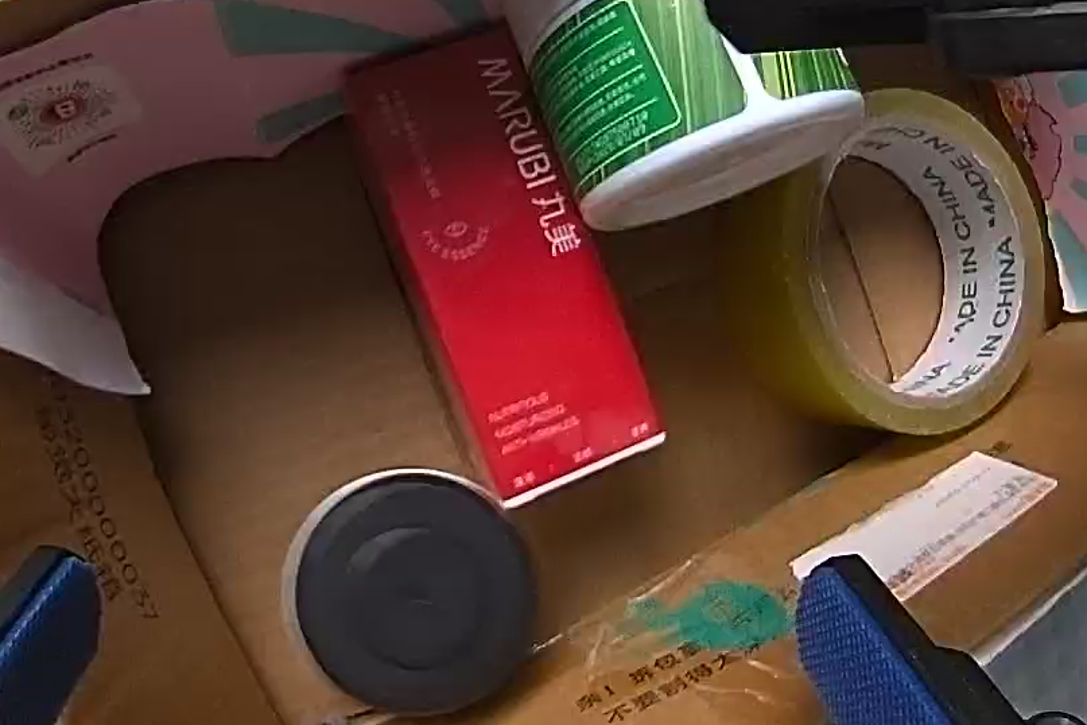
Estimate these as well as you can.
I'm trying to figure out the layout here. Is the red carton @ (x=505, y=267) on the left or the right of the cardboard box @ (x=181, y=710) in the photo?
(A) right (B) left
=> A
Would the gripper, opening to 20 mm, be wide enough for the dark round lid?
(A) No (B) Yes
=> A
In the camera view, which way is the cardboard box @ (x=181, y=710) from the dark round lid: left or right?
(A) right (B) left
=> B
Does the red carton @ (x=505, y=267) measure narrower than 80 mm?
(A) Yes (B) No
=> A
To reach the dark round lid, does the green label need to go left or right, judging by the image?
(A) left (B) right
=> A
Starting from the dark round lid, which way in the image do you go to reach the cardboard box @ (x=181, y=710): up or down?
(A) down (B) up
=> A
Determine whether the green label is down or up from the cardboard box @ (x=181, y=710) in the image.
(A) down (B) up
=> B
